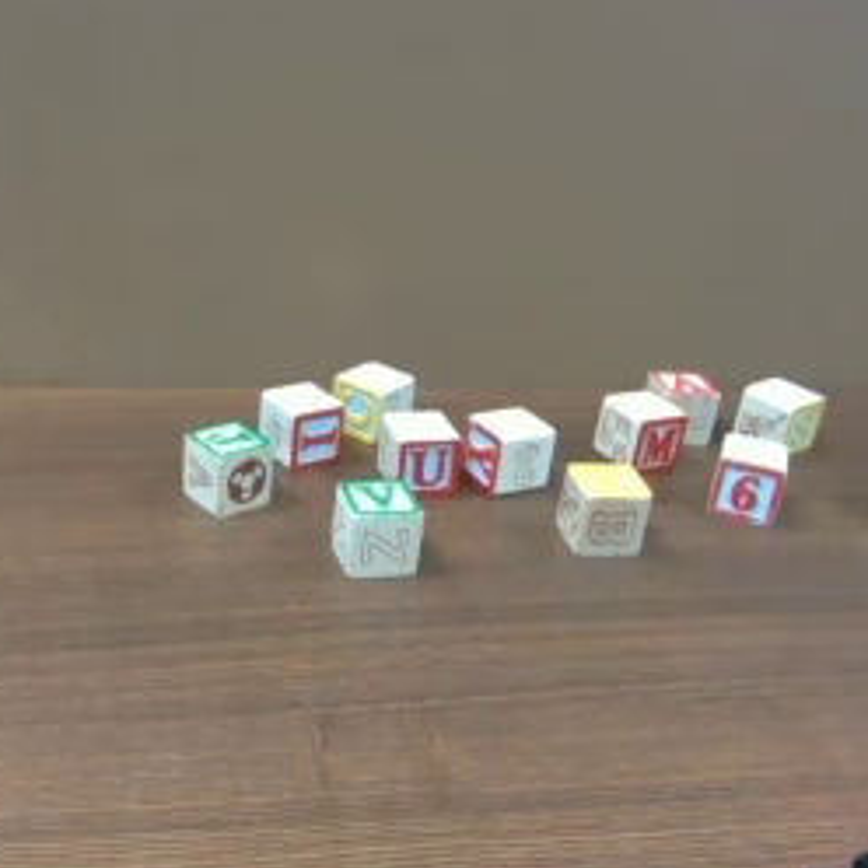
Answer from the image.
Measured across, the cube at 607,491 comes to 37 mm.
